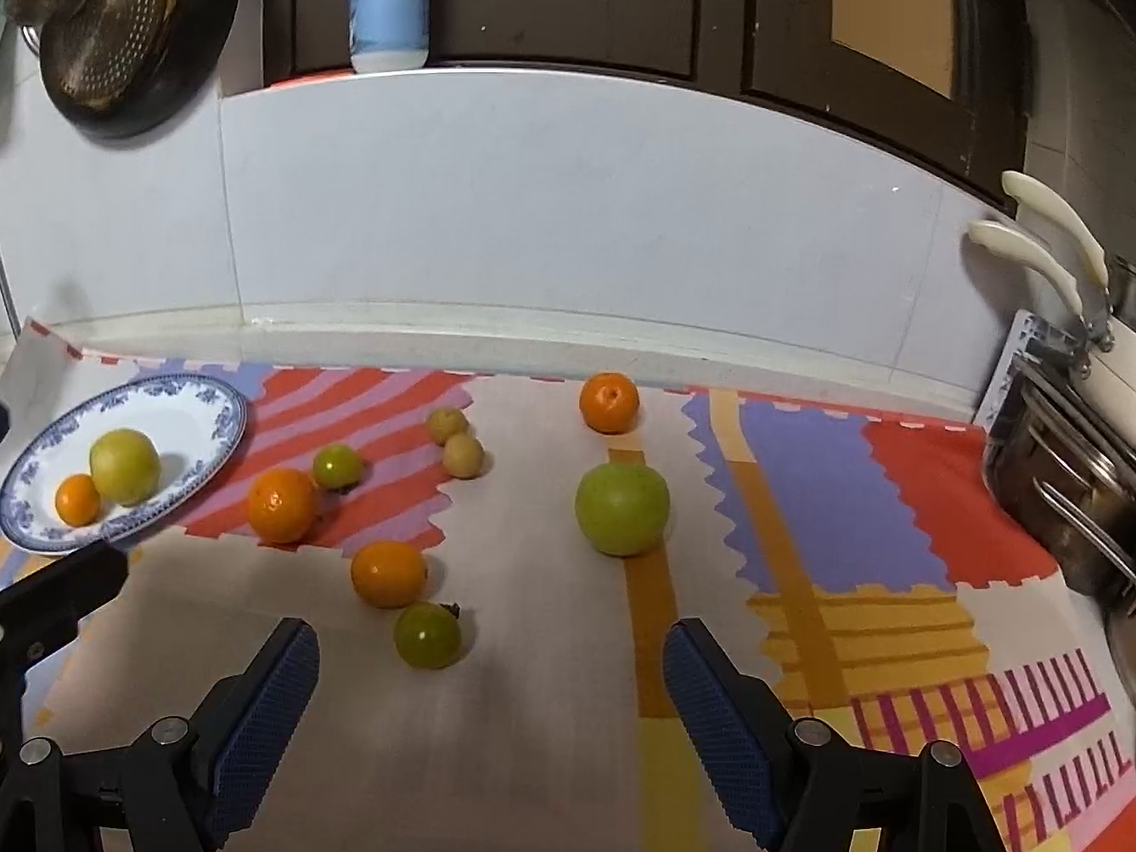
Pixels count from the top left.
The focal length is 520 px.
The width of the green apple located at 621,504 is 48 millimetres.
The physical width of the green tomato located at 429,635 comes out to 28 millimetres.
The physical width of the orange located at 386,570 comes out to 35 millimetres.
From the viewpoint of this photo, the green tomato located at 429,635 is 207 millimetres away.
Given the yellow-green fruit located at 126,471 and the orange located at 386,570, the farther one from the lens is the yellow-green fruit.
